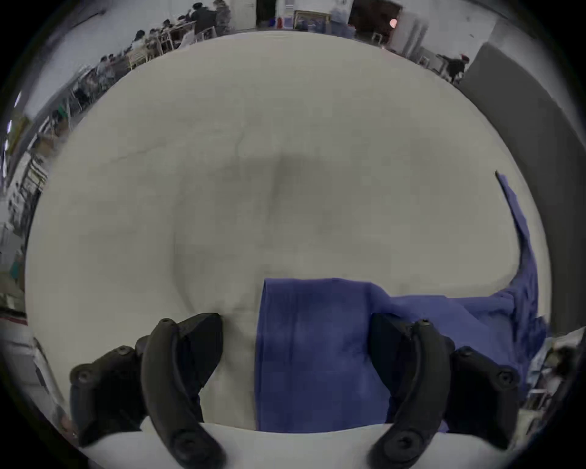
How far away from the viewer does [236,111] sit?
4.56 inches

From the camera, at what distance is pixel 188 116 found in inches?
4.50

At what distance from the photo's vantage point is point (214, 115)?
11.4cm

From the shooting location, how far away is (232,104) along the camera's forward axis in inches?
4.65

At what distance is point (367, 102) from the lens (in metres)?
0.127
